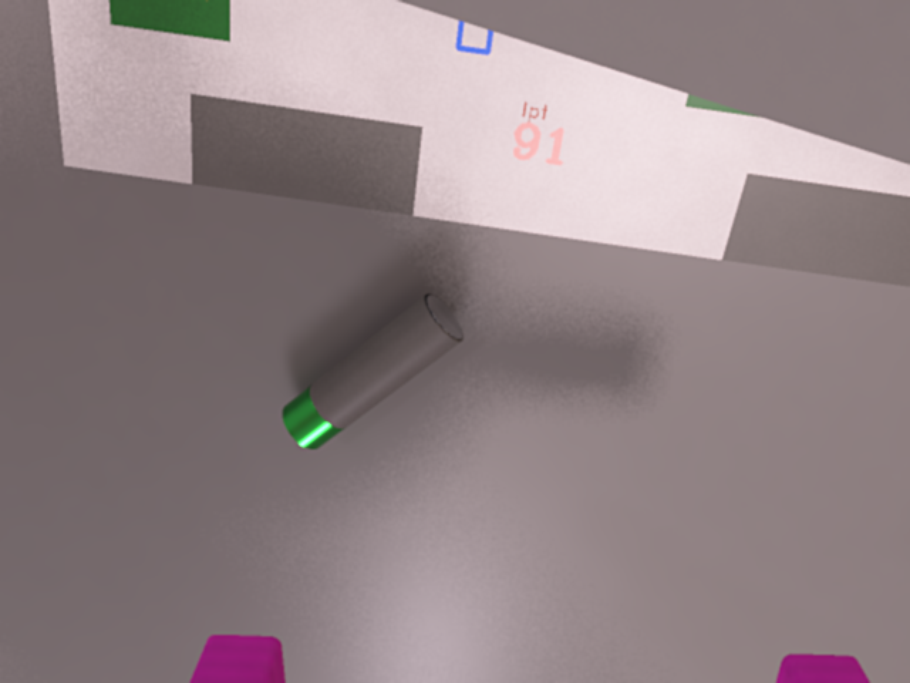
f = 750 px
(1) What lateral offset separates the battery from the gripper's fingertips?
Solution: Something like 3.2 cm left.
(2) From the TCP, which is closer: pixel (x=312, y=446) or pixel (x=51, y=497)?
Solution: Looks like pixel (x=312, y=446).
(3) Checking: how far is the battery from my camera right now?
Solution: The camera is 18.2 cm from the battery.
